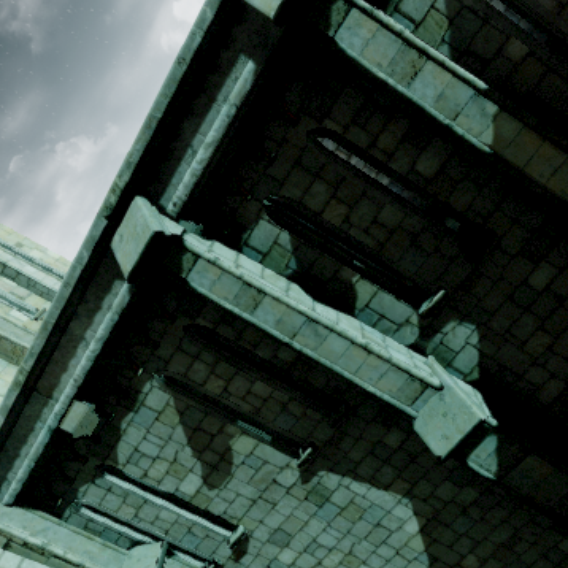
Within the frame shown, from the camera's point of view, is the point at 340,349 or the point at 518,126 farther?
the point at 340,349

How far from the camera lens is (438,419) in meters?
6.71

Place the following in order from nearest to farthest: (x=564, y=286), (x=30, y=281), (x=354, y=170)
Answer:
(x=354, y=170) < (x=564, y=286) < (x=30, y=281)

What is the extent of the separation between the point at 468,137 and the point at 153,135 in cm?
345

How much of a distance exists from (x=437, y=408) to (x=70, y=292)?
4939 mm

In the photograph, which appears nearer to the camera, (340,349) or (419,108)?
(419,108)

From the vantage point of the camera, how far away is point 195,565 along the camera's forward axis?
8.97 metres

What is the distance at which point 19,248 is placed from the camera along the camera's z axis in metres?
14.3

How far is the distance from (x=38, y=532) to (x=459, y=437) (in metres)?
6.59

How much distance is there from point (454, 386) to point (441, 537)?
10.4 ft

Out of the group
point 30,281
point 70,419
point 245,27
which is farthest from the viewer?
point 30,281

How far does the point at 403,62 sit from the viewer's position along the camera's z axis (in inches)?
198

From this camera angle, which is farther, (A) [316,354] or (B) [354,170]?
(A) [316,354]

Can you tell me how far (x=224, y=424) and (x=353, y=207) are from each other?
382 cm

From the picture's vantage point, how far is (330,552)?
8672 millimetres

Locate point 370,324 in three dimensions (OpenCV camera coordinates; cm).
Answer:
(118, 52, 690)

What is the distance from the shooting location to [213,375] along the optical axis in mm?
7378

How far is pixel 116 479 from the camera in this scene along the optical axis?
329 inches

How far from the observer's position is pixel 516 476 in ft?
22.3

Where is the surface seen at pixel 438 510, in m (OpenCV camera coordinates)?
(2.41, 3.46, 8.09)

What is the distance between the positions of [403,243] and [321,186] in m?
1.28

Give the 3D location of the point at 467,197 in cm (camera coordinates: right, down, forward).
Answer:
(224, -107, 608)

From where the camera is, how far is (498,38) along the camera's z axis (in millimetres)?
5296
